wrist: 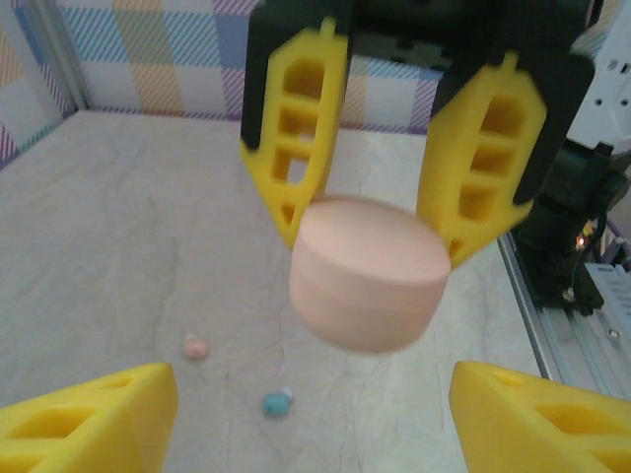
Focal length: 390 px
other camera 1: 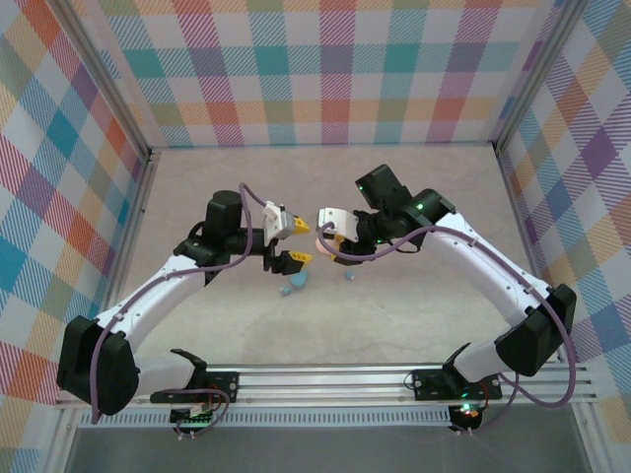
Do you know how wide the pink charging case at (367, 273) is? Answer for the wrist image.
3.6cm
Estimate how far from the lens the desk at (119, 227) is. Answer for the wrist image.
48.3cm
